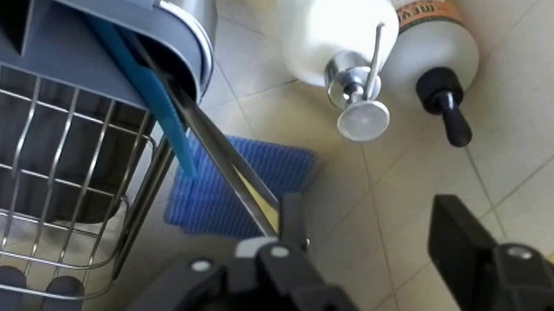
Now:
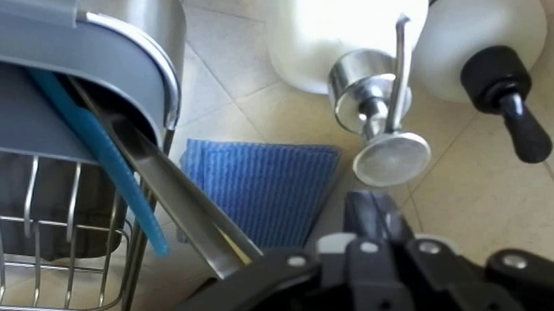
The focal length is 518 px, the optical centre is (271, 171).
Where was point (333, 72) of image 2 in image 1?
[328, 65]
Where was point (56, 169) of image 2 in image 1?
[81, 135]
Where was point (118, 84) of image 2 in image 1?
[178, 49]
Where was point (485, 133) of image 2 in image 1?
[429, 141]
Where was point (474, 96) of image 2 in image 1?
[423, 100]
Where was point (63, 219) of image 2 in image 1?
[78, 179]
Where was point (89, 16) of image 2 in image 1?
[161, 3]
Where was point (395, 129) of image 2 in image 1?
[368, 98]
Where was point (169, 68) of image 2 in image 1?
[208, 49]
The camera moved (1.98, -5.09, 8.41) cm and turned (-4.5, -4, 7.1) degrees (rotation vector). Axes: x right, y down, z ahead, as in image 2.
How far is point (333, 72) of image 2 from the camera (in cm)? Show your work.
Match in image 1: (328, 65)
Lens distortion: small
Without the rotation = (328, 65) rotated by (4.5, 4, -7.1) degrees = (350, 12)
Disparity in y = 12 - 72 = -60 px
Pixels from centre = 12 - 171 = -159 px
Depth = (focal length × move down - pixels from centre × move ahead) / disparity = (518 × (-5.09) - (-159) × 8.41) / (-60) = (-2636.62 - (-1337.19)) / (-60) = -1299.43 / (-60) = 21.7 cm
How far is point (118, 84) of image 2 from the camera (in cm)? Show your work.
Match in image 1: (178, 49)
Lens distortion: small
Without the rotation = (178, 49) rotated by (4.5, 4, -7.1) degrees = (196, 17)
Disparity in x = 196 - 118 = 78 px
Pixels from centre = 196 - 271 = -75 px
Depth = (focal length × move right - pixels from centre × move ahead) / disparity = (518 × 1.98 - (-75) × 8.41) / 78 = (1025.64 - (-630.75)) / 78 = 1656.39 / 78 = 21.2 cm
